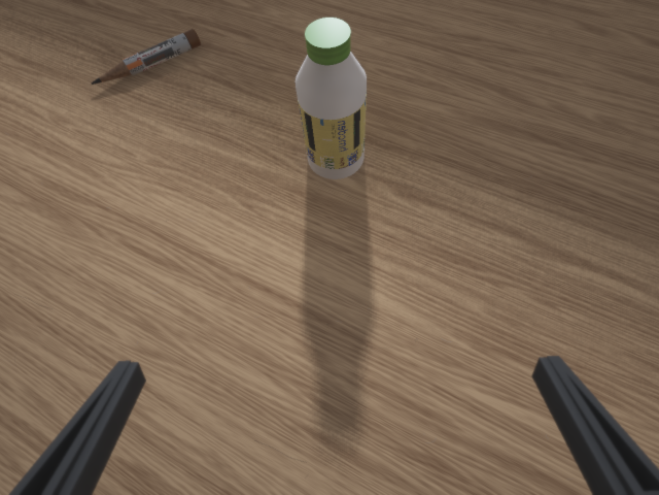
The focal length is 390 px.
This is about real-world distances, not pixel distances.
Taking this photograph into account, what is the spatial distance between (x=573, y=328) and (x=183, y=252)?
31.2 cm

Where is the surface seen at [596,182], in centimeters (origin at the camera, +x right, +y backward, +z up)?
(23.3, -34.2, 5.7)

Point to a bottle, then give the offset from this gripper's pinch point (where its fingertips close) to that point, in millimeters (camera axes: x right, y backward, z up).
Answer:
[332, 100], offset (0, -188, 131)

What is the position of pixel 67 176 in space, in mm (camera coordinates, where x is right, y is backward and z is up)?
(-251, -377, 67)

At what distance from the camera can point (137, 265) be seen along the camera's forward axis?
331mm

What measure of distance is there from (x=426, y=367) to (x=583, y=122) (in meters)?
0.281

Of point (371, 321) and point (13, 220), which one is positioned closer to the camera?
point (371, 321)

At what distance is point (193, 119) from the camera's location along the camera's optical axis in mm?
400

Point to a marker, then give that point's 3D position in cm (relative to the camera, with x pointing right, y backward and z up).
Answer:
[152, 56], at (-19.1, -42.5, 20.6)

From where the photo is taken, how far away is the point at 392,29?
0.443 meters

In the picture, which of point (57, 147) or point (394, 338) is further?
point (57, 147)

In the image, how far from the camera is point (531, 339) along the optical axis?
28.7cm

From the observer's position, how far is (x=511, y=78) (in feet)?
1.313

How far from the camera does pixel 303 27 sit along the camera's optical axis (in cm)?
45.3

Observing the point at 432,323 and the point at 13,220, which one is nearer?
the point at 432,323

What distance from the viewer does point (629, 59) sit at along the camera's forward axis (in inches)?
15.87

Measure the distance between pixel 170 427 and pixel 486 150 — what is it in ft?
1.138

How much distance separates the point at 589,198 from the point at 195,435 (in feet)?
1.197

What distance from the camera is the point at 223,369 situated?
0.290 metres
